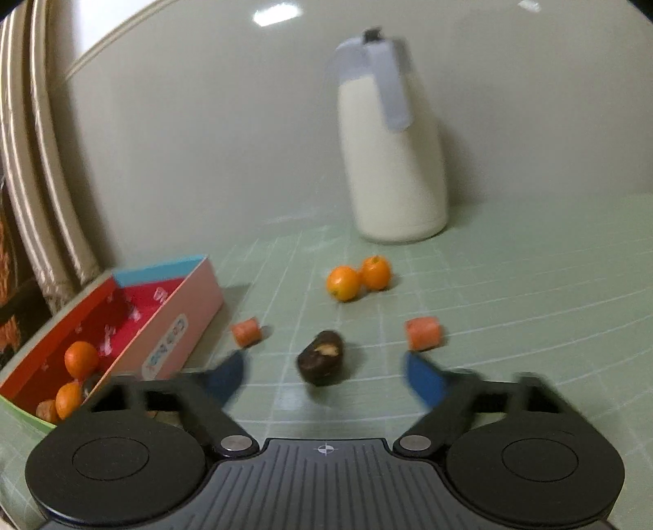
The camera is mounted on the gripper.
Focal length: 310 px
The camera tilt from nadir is 65°.
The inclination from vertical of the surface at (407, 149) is 4°.
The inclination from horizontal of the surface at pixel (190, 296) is 87°.
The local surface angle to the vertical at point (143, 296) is 4°.
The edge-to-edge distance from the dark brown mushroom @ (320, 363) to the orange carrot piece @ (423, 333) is 44mm.
